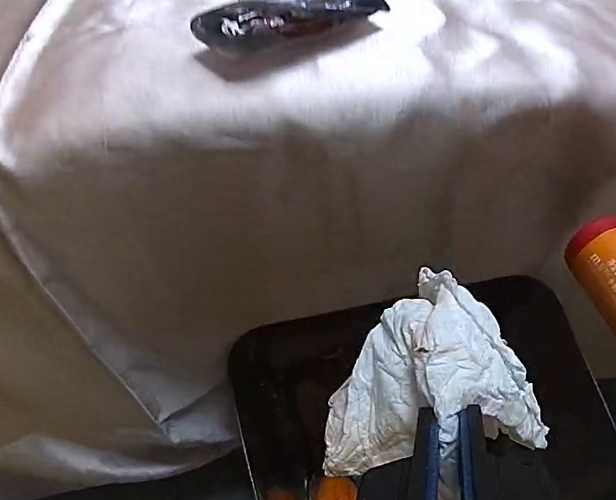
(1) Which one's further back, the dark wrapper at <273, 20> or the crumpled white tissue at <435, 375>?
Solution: the dark wrapper
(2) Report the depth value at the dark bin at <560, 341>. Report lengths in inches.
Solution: 10.5 in
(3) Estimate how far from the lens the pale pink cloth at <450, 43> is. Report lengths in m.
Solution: 0.169 m
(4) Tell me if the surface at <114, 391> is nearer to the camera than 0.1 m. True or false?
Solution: false
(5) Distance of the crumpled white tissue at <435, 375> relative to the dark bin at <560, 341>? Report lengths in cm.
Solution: 18.6 cm
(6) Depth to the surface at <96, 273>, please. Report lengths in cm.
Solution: 18.5 cm
